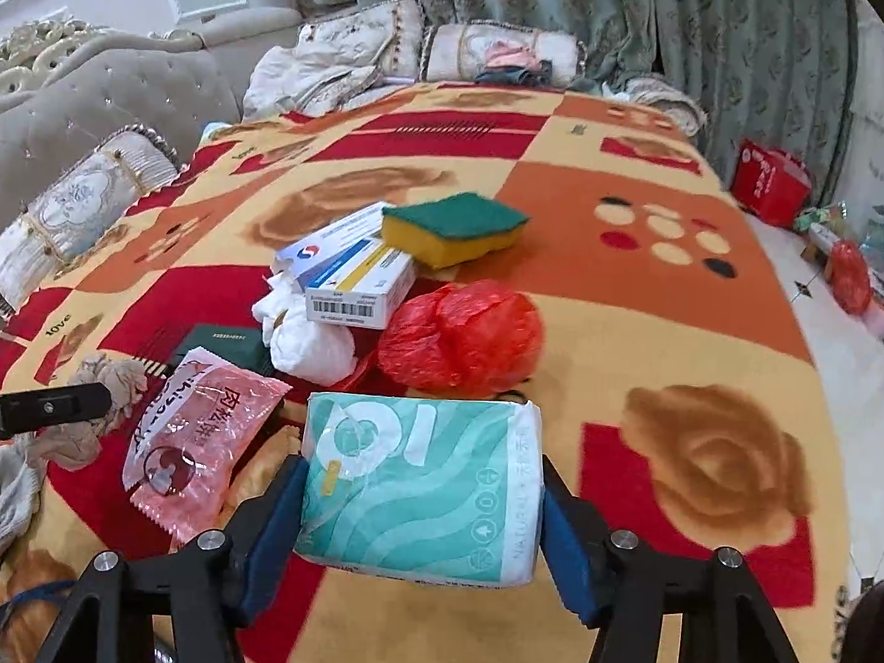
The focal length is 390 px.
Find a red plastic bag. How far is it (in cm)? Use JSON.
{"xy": [462, 338], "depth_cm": 17.8}
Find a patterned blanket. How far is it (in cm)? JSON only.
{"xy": [626, 319], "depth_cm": 22.9}
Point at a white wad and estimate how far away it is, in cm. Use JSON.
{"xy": [304, 345], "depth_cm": 20.2}
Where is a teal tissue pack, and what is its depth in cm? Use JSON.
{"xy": [407, 451], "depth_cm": 10.4}
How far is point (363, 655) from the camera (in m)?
0.128
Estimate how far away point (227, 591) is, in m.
0.063
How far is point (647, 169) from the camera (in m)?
0.388
